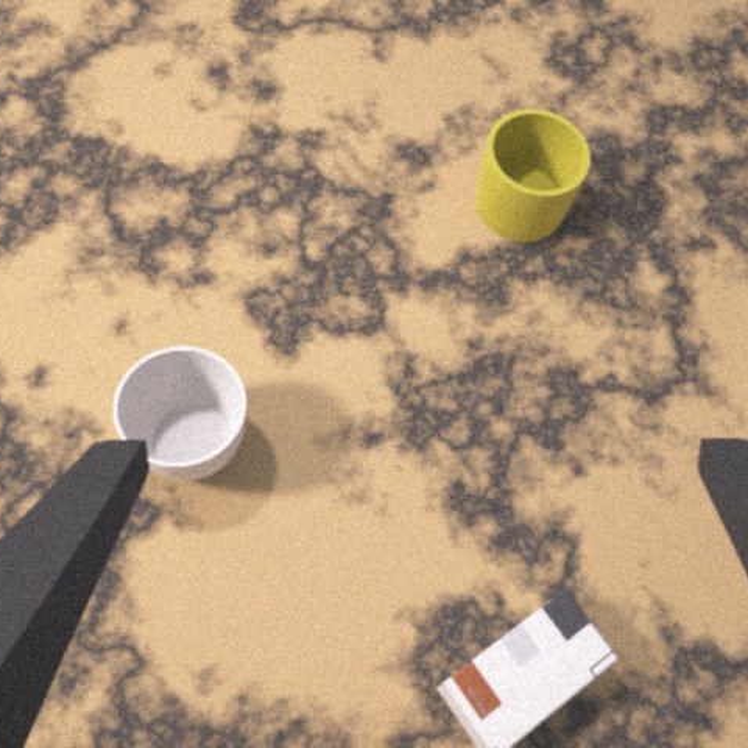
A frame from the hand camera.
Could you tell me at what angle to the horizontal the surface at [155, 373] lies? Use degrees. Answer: Roughly 85°.
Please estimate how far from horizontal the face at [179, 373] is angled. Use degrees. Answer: Roughly 81°.
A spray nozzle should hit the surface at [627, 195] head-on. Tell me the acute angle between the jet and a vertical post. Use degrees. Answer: Roughly 0°.
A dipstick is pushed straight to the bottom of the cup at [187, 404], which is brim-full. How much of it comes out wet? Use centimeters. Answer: Roughly 3.7cm.
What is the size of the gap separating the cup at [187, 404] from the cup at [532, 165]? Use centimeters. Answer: Roughly 13.9cm.
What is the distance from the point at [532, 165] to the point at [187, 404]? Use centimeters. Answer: Roughly 19.3cm.
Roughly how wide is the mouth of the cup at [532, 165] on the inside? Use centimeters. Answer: Roughly 4.0cm.
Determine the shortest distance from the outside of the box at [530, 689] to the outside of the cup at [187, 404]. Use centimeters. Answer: Roughly 11.2cm.
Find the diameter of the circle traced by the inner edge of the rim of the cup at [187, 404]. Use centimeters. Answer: Roughly 4.4cm.
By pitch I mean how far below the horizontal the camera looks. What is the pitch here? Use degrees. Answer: Roughly 66°.
